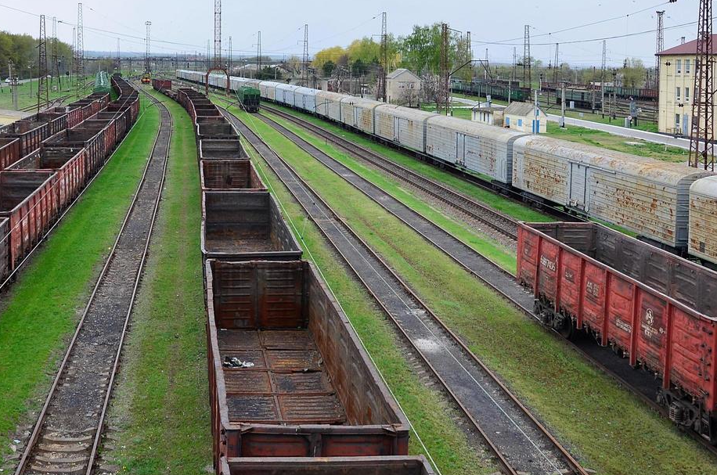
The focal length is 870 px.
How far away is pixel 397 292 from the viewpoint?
23.5 m

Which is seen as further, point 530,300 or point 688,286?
point 530,300

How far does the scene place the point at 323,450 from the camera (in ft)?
33.4

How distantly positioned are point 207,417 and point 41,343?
545 centimetres

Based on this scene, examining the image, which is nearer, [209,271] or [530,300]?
[209,271]

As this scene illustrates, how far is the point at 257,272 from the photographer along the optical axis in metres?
17.9

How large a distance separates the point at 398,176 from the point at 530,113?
31525 millimetres

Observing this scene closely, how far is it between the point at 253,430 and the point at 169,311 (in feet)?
39.7

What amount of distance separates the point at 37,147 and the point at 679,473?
3817 cm

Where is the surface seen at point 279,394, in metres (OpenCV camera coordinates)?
(-1.31, 2.62, 14.73)

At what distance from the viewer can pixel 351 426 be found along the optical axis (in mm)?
10283

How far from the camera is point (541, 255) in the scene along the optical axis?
2004 centimetres

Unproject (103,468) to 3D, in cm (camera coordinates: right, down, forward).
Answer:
(-387, 350, 1344)

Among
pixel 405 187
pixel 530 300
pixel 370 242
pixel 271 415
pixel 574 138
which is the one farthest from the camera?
pixel 574 138

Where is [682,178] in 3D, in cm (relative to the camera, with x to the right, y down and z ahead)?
(934, -170, 2528)

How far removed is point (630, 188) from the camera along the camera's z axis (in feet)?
93.1

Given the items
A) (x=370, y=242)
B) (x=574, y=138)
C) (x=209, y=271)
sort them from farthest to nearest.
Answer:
1. (x=574, y=138)
2. (x=370, y=242)
3. (x=209, y=271)

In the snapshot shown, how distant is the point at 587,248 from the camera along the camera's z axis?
71.2ft

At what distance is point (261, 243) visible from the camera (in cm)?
2578

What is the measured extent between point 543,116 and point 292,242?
5949cm

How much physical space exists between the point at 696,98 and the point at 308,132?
34095 millimetres

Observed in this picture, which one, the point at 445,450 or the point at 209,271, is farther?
the point at 209,271

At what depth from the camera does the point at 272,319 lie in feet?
59.7
